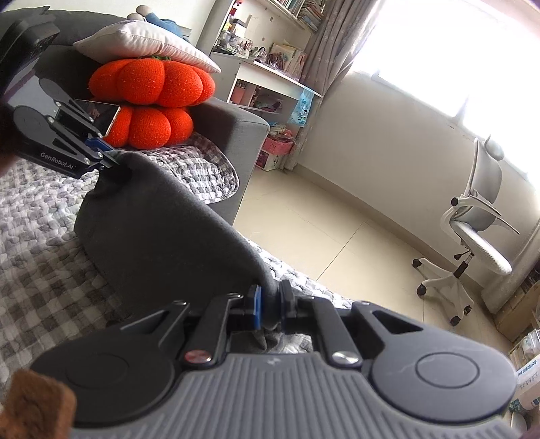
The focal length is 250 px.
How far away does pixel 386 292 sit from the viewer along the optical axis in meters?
1.160

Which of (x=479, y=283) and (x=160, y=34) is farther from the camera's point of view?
(x=479, y=283)

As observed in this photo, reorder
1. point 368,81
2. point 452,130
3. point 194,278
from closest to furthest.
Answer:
1. point 194,278
2. point 452,130
3. point 368,81

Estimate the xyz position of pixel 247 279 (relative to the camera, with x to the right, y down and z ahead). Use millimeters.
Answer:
(-13, 32, 143)

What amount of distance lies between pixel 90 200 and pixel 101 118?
339mm

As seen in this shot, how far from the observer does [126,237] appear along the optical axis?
0.193 m

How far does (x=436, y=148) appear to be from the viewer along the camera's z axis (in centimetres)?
156.8

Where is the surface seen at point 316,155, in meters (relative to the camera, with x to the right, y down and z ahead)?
(0.391, -0.588, 2.089)

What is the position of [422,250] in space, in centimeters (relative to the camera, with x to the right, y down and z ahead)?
(124.8, 21.6, 178.9)

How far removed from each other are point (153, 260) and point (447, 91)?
7.162 feet

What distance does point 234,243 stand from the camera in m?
0.148

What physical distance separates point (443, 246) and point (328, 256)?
1197 millimetres

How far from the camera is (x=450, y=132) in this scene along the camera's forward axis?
1474 mm

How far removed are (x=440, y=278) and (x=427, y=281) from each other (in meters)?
0.287

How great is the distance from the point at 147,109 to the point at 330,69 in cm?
170.3

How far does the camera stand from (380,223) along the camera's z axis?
6.354 feet

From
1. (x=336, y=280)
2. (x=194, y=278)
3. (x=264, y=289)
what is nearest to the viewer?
(x=264, y=289)

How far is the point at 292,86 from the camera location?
147.4cm

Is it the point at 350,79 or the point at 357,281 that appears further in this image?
the point at 350,79

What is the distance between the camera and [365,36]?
1.469 m

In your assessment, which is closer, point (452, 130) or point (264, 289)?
point (264, 289)

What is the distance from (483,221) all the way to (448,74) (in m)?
1.170

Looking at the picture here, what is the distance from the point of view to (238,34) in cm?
115.2
